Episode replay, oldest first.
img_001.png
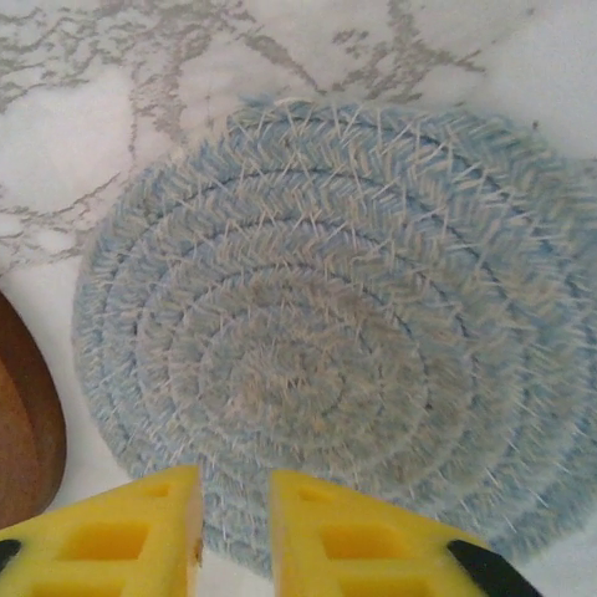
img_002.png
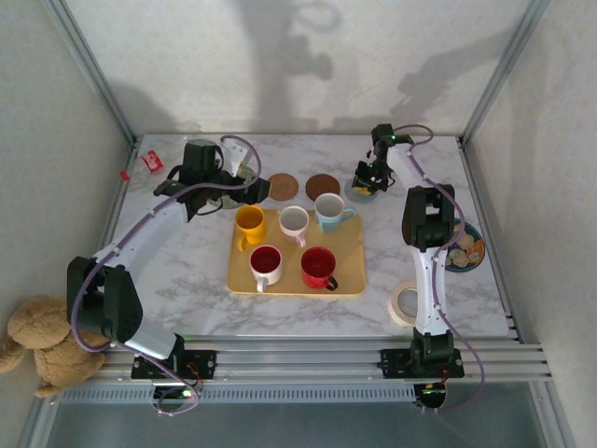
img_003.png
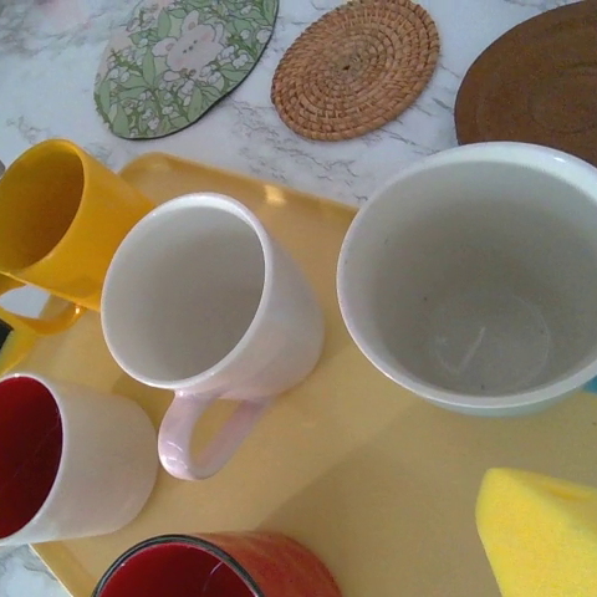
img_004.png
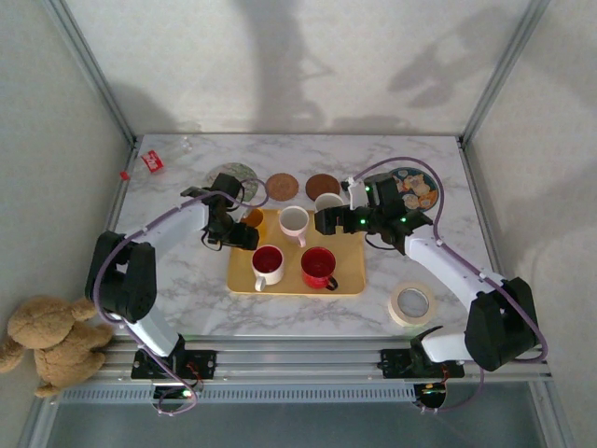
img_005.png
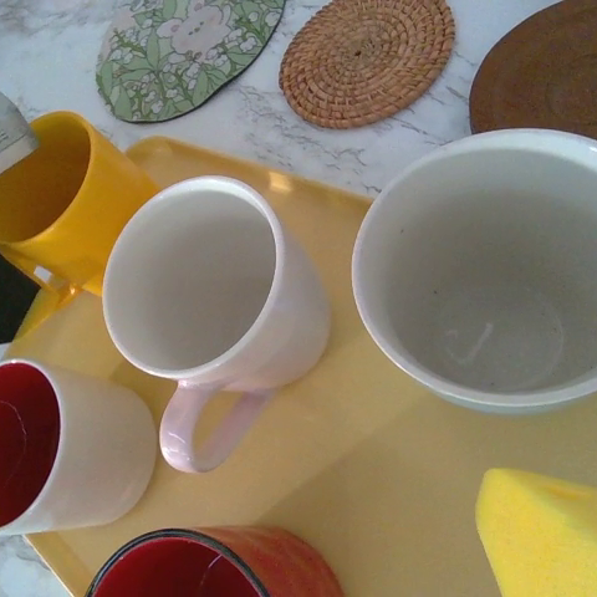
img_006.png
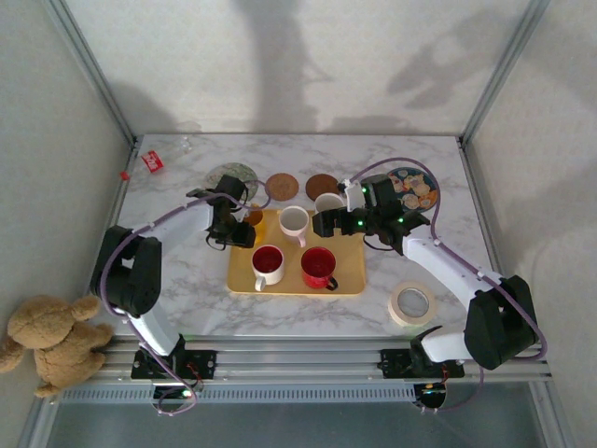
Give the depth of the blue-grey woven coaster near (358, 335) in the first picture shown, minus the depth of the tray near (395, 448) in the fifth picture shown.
-14.1 cm
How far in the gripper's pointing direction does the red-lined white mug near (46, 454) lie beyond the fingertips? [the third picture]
approx. 16.9 cm
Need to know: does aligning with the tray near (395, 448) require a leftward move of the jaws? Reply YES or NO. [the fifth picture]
NO
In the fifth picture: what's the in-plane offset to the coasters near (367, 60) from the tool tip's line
right 8.0 cm / up 8.3 cm
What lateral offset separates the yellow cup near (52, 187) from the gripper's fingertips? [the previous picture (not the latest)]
left 10.9 cm
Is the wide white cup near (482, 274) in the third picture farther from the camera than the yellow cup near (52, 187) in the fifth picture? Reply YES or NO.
NO
